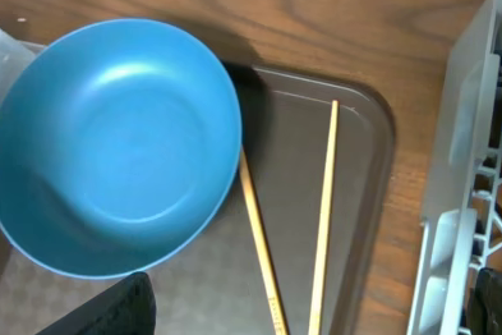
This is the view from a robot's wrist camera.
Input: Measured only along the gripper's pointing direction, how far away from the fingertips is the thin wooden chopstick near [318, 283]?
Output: about 6.9 inches
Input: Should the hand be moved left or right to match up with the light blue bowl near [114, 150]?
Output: left
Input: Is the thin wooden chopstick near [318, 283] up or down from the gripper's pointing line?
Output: down
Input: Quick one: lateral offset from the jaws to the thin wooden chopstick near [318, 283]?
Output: 0.4 inches right
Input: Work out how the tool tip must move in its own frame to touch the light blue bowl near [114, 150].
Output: 6.6 inches left; 2.9 inches down; 10.0 inches forward
